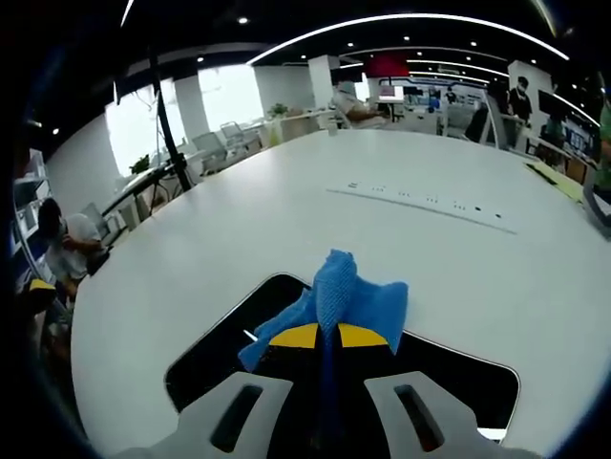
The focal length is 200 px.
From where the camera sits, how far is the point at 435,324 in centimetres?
11.9

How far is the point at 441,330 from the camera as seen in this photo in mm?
114

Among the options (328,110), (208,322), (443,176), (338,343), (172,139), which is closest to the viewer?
(338,343)

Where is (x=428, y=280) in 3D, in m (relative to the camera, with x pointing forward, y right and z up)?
(0.152, 0.096, -0.040)

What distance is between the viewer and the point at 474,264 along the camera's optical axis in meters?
0.150

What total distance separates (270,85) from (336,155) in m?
5.431

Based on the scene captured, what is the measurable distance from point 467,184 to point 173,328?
1.544 ft

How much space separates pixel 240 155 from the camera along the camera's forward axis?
122.04 inches

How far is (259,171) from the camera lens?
494 mm

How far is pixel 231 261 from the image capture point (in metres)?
0.218

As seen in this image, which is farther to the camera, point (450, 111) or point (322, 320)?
point (450, 111)

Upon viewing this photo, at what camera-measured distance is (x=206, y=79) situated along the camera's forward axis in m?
3.019

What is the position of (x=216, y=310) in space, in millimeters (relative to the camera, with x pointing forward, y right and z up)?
(163, -95, -71)

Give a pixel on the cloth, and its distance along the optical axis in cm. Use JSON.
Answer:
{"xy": [344, 298], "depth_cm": 12.0}

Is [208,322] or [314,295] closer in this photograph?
[314,295]

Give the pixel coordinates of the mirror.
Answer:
[230, 354]

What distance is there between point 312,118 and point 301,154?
3.710m

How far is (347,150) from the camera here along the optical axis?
516mm

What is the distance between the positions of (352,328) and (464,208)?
0.779 ft
